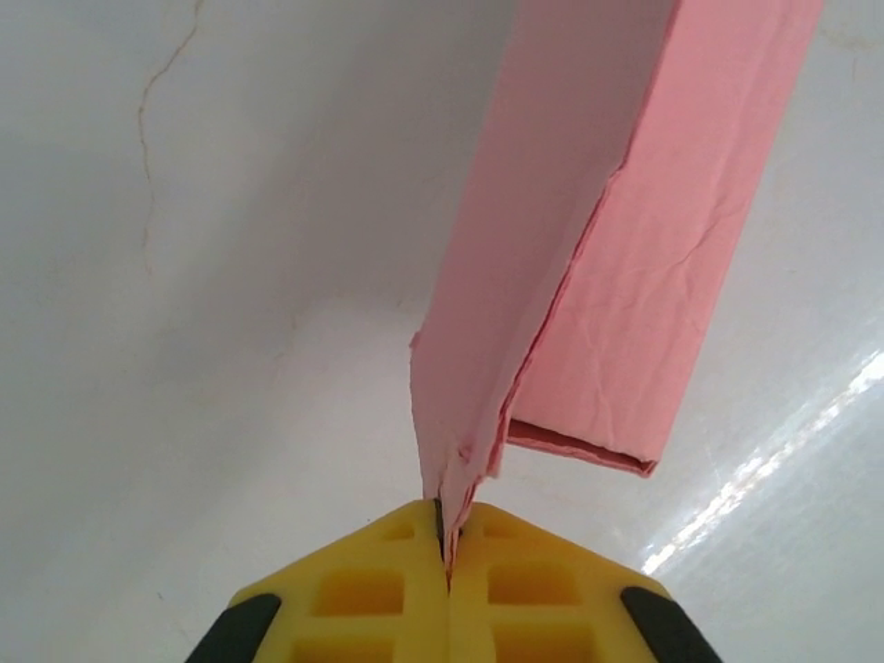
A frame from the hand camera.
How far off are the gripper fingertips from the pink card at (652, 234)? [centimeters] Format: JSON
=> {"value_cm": 6.0}
